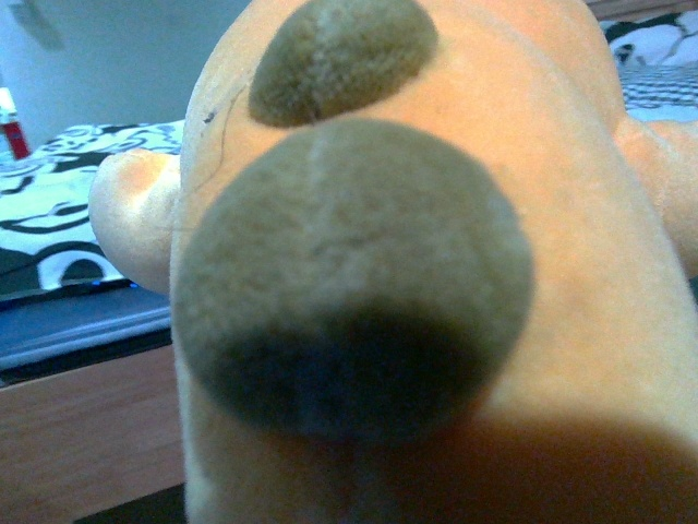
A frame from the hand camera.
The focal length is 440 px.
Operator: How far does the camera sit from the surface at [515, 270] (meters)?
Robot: about 0.062 meters
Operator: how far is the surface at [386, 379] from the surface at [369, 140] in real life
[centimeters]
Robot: about 3.4 centimeters
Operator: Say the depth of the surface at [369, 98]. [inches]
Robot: about 2.6 inches
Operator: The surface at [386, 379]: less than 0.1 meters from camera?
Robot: yes
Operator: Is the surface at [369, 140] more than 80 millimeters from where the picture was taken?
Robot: no
